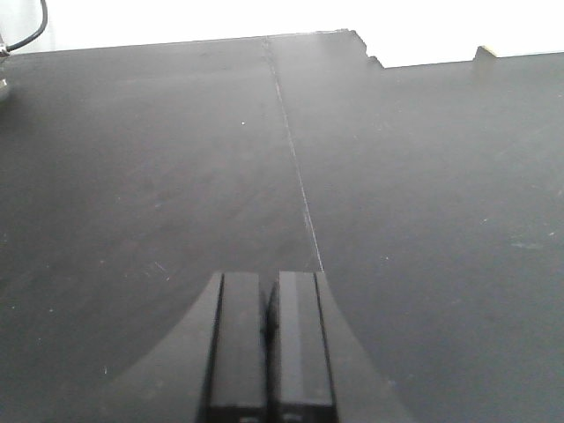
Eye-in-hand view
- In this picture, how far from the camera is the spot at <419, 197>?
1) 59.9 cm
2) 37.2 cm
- 2) 37.2 cm
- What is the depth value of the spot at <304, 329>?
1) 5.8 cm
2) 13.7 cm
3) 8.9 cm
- 3) 8.9 cm
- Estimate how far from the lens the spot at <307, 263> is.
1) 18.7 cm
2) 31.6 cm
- 2) 31.6 cm
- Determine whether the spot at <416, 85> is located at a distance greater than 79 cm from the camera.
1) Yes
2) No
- 2) No
